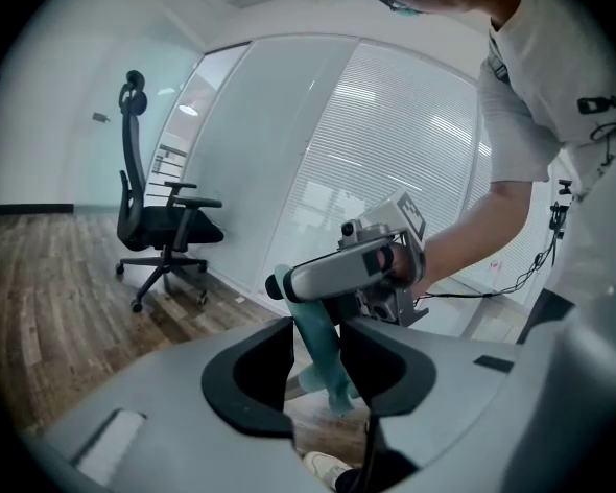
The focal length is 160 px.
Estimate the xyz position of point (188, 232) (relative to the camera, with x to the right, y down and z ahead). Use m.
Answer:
(-0.603, -0.067, 0.694)

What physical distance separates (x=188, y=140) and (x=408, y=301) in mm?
2881

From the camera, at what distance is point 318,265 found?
110 mm

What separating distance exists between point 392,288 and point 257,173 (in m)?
1.146

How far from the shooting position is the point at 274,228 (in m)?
1.061

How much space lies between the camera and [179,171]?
201.0 cm

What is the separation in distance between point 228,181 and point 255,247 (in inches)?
22.19

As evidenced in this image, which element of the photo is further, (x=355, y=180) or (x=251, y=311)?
(x=251, y=311)

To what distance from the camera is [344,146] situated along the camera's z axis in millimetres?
886

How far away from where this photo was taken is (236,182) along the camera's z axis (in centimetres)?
109.0

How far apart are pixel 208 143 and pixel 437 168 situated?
1805 millimetres

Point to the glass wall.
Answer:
(245, 142)

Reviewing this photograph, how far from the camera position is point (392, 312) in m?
0.148

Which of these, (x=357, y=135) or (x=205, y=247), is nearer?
(x=357, y=135)

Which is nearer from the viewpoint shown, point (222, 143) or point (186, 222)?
point (186, 222)

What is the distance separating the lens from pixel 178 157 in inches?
73.77

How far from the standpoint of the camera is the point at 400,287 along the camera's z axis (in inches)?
5.81

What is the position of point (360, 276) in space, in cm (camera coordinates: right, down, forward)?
(3.9, 2.3, 11.4)
